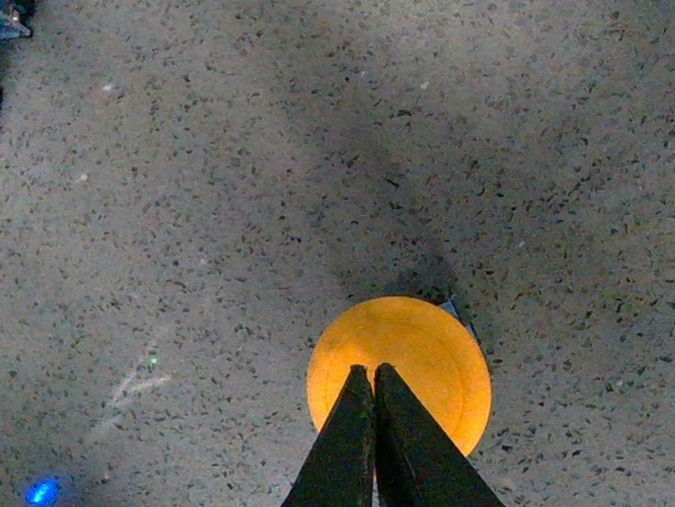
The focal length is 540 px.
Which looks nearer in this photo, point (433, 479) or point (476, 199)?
point (433, 479)

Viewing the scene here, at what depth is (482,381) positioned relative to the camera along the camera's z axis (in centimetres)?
10.8

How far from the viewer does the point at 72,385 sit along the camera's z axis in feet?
0.695

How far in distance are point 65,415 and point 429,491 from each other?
0.190 m

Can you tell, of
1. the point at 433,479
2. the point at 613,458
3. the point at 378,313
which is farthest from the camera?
the point at 613,458

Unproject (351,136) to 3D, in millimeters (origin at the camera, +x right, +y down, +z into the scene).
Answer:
(5, -41, 192)

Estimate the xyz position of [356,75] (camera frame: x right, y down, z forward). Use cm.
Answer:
(0.7, -6.3, 19.2)

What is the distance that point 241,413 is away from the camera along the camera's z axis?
7.68 inches

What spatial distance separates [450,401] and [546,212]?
91 millimetres

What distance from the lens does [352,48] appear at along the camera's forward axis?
0.634ft

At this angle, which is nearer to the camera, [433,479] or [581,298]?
[433,479]

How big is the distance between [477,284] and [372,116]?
0.224 ft

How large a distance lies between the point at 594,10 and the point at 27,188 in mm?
223

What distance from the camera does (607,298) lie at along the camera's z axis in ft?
0.553

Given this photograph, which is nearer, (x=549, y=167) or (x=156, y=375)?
(x=549, y=167)

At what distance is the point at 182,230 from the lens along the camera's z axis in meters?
0.204

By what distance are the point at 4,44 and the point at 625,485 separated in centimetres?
28.9

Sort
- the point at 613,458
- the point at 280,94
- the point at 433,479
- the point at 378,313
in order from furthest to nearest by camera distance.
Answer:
the point at 280,94
the point at 613,458
the point at 378,313
the point at 433,479

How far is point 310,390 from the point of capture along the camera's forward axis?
11.6cm

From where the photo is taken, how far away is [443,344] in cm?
10.9

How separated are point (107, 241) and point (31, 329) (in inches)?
1.98

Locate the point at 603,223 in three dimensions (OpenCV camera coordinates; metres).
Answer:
(0.083, -0.009, 0.170)

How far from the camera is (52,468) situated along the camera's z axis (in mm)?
212
